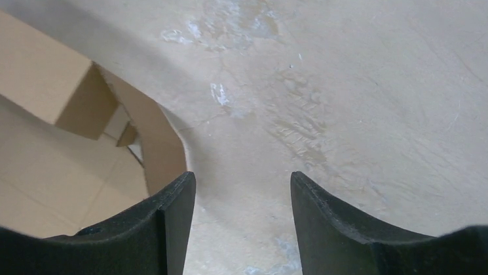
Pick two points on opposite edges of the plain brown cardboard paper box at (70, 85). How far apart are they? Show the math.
True size ~ 4.7 cm
Edge pixels: (47, 121), (88, 59)
Size in pixels = sqrt((88 - 47)**2 + (121 - 59)**2) = 74 px
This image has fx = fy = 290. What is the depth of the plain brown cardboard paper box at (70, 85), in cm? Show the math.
Depth = focal length * true size / size in pixels = 290 * 4.7 / 74 = 18.4 cm
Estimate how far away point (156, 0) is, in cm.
28.6
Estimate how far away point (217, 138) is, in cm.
26.6
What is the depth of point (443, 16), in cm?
26.0
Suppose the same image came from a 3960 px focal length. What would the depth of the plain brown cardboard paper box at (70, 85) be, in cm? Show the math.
Depth = focal length * true size / size in pixels = 3960 * 4.7 / 74 = 251.5 cm
